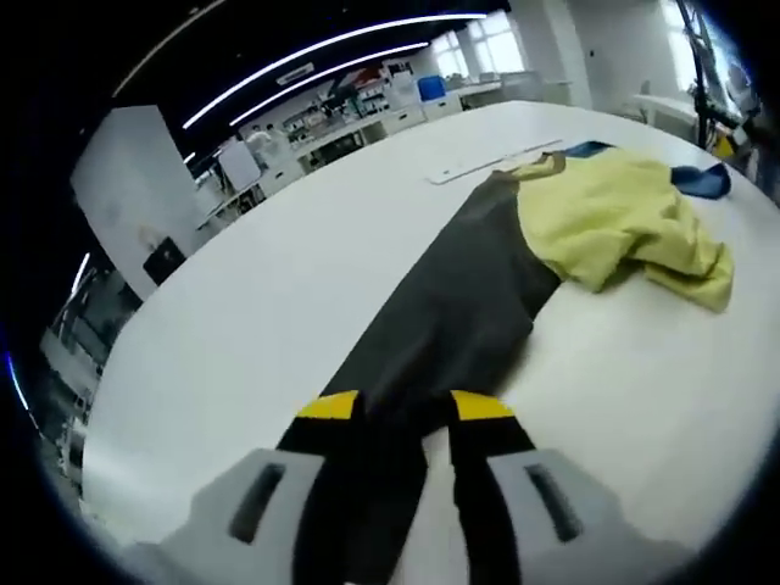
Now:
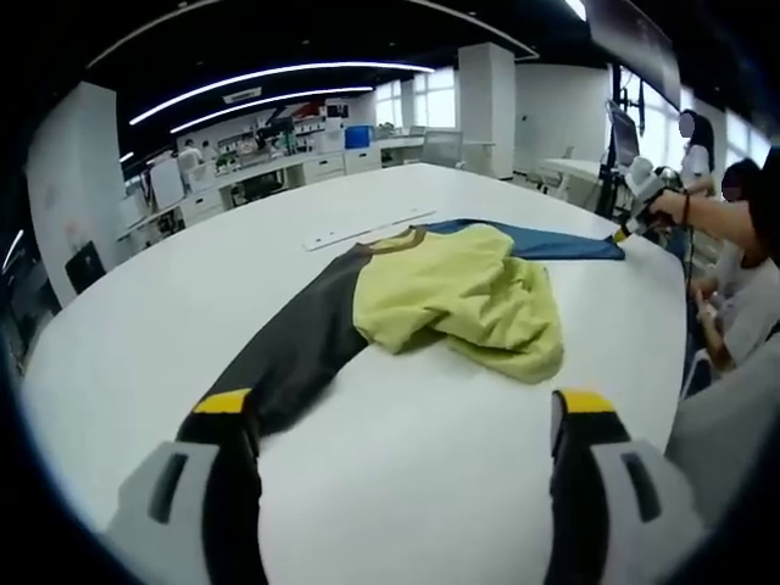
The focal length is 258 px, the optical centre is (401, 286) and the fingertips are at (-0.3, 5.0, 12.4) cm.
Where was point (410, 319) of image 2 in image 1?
[611, 245]
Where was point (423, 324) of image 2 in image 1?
[624, 250]
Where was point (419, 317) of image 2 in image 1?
[621, 242]
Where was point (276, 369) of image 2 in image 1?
[445, 325]
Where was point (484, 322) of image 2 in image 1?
[689, 242]
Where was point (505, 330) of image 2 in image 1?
[699, 253]
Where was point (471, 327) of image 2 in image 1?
[679, 248]
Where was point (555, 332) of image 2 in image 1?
[728, 252]
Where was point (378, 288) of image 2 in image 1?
[545, 216]
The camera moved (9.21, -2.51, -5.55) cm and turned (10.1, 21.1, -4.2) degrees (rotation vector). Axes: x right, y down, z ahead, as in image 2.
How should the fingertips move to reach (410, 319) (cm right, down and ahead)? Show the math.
Match in image 1: (611, 245)
Lens distortion: too large to triangulate
Depth ≈ 25.8 cm
Right of the camera = (x - centre x) · depth / focal length = (410 - 401) · 25.8 / 258 = 0.9 cm
Down from the camera = (y - centre y) · depth / focal length = (319 - 286) · 25.8 / 258 = 3.3 cm
From the fingertips = (right, down, depth) - fingertips = (0.9, 3.3, 25.8) - (-0.3, 5.0, 12.4) = (1.2, -1.7, 13.4) cm
Would closing now pinch that exact spot? no
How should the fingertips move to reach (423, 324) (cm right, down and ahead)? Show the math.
Match in image 1: (624, 250)
Lens distortion: too large to triangulate
Depth ≈ 25.8 cm
Right of the camera = (x - centre x) · depth / focal length = (423 - 401) · 25.8 / 258 = 2.2 cm
Down from the camera = (y - centre y) · depth / focal length = (324 - 286) · 25.8 / 258 = 3.8 cm
From the fingertips = (right, down, depth) - fingertips = (2.2, 3.8, 25.8) - (-0.3, 5.0, 12.4) = (2.5, -1.2, 13.4) cm
Would closing now pinch that exact spot? no
